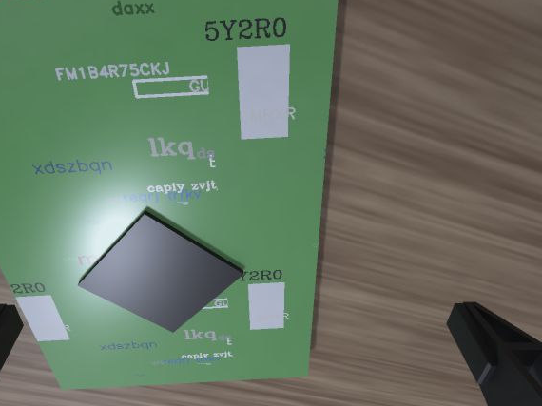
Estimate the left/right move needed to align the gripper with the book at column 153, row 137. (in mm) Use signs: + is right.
-33
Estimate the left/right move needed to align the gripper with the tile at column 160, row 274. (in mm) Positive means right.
-37
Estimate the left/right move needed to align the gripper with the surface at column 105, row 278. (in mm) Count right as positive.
-64
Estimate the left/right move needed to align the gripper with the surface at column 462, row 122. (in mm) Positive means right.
99
